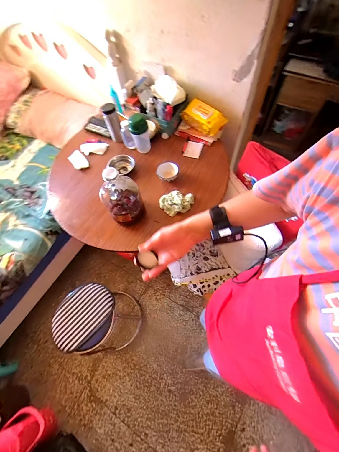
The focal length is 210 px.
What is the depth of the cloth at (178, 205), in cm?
91.2
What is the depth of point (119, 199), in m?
0.732
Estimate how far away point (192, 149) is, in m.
1.069
